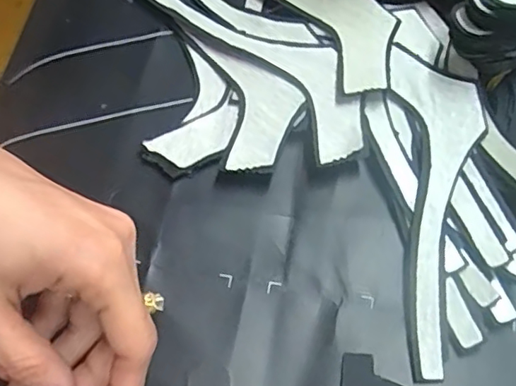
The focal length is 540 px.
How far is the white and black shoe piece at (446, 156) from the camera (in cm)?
28.0
